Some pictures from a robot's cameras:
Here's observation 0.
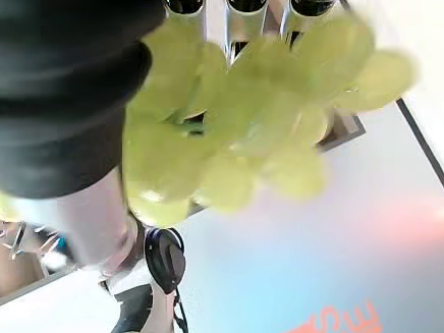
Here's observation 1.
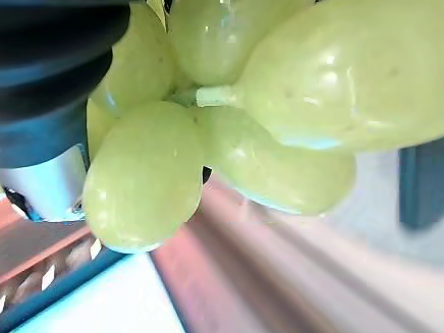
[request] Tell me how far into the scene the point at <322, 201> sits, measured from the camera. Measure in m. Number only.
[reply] 0.10
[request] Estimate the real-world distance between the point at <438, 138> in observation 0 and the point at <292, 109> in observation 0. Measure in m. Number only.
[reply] 1.63
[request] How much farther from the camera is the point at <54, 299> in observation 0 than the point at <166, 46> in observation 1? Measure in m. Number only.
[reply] 1.26
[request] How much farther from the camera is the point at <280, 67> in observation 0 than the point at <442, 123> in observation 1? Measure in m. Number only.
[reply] 0.03
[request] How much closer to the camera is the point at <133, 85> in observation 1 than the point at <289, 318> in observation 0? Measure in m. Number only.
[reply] 1.29
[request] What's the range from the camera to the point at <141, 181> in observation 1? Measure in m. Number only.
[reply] 0.07
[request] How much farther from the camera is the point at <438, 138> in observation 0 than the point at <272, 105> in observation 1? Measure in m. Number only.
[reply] 1.35
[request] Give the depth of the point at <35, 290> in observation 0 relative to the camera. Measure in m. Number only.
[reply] 1.34
